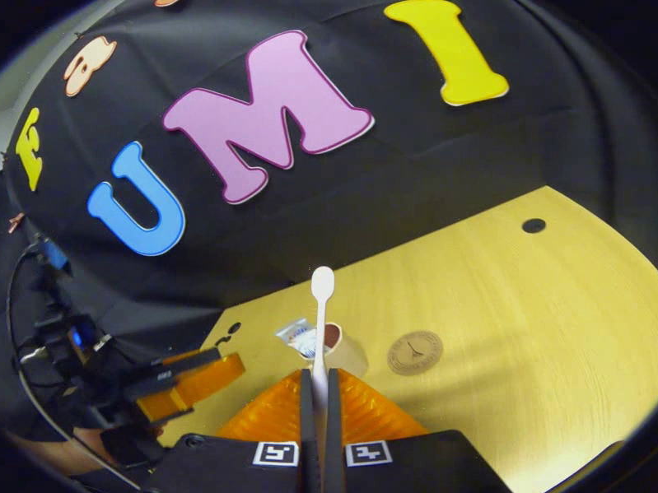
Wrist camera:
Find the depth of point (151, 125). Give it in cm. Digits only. 42.6
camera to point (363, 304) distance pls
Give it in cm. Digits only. 53.7
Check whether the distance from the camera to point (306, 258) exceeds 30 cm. yep
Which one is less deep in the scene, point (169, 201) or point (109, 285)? point (169, 201)
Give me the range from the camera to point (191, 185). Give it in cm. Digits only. 52.8
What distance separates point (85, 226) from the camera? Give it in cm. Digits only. 57.4
